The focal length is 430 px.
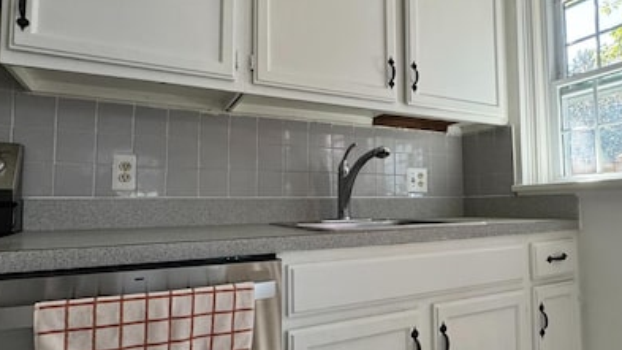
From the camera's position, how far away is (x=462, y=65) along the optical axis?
6.01 ft

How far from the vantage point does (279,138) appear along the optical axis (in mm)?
1768

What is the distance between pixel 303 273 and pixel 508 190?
1272mm

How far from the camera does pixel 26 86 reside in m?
1.43

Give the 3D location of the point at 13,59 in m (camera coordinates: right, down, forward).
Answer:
(-0.76, -0.30, 1.20)

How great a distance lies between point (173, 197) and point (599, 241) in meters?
1.63

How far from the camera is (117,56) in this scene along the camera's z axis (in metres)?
1.28

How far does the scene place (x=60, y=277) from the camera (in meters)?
0.90

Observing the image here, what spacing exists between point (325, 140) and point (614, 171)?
1203mm

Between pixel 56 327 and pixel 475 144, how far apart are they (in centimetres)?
188

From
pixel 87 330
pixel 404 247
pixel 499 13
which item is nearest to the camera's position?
pixel 87 330

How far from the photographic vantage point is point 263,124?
1.75 metres

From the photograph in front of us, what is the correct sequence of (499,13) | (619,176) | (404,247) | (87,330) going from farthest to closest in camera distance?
1. (499,13)
2. (619,176)
3. (404,247)
4. (87,330)

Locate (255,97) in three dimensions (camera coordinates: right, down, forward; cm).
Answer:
(-19, -28, 159)

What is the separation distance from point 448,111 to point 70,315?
4.90ft

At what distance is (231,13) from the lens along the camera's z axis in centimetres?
141

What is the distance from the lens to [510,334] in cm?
142

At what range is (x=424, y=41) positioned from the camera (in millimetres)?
1744

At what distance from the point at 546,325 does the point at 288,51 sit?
4.53 ft

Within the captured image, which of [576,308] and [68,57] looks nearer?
[68,57]

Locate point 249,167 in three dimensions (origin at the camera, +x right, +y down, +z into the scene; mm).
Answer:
(-232, -31, 1708)

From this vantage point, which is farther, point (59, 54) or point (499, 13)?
point (499, 13)

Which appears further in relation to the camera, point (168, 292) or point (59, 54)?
point (59, 54)
